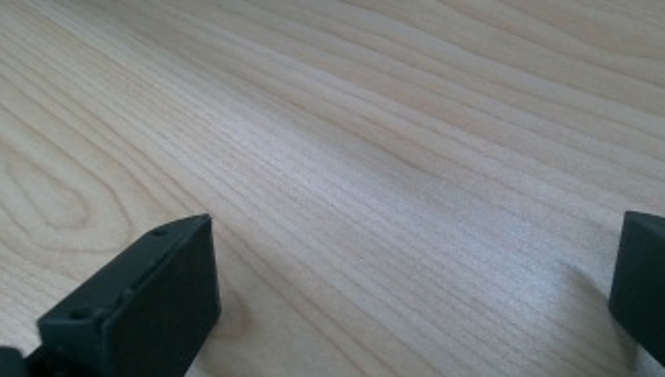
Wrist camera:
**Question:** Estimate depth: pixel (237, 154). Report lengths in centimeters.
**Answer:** Depth: 12.1cm.

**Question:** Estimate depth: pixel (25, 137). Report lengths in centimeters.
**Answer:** Depth: 12.9cm.

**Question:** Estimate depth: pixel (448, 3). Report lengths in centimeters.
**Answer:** Depth: 14.3cm.

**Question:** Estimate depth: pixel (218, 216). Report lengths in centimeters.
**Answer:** Depth: 11.2cm.

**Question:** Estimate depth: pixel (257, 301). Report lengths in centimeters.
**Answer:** Depth: 10.1cm.

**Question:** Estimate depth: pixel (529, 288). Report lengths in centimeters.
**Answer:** Depth: 9.6cm.

